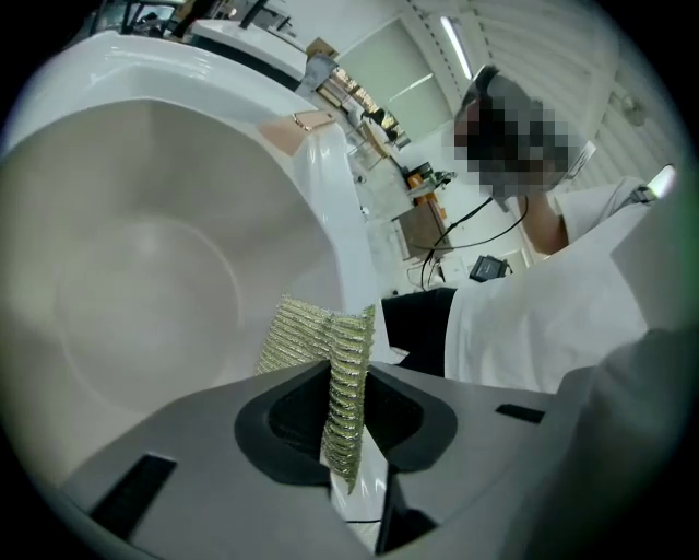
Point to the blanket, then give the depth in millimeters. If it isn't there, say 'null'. null
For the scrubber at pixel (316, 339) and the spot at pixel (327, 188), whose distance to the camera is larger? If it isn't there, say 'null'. It would be the spot at pixel (327, 188).
